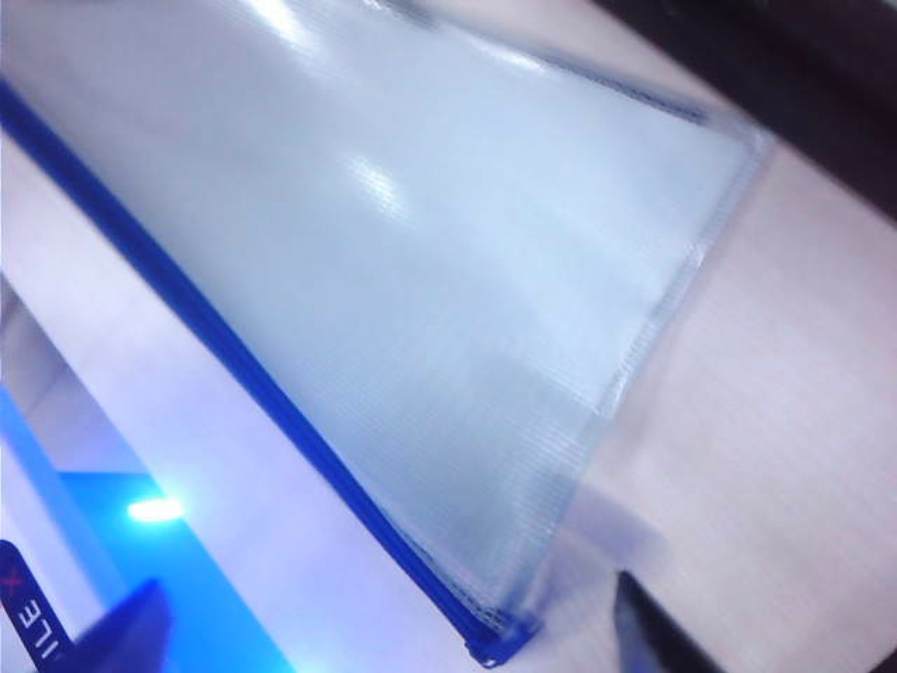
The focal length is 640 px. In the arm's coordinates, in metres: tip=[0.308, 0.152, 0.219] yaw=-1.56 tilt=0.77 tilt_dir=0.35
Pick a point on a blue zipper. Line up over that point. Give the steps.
Blue zipper: at (491, 645)
Spot straight below the gripper: (573, 493)
Offset right in the image ≈ -0.037 m
Offset up in the image ≈ -0.065 m
Image right, in the arm's axes = (cos(yaw), sin(yaw)) = (cos(-1.56), sin(-1.56)) = (0.011, -1.000)
Image up, in the arm's axes = (-sin(yaw), cos(yaw)) = (1.000, 0.011)
Move = offset right · image right + offset up · image up = -0.037 · (0.011, -1.000) + (-0.065) · (1.000, 0.011) = (-0.065, 0.036) m
Goal = tip + move = (0.308, 0.152) + (-0.065, 0.036) = (0.243, 0.188) m
Length of the move = √((-0.065)² + 0.036²) = 0.074 m
Lined up before the move (within 0.02 m)? 0.074 ≥ 0.02, so no
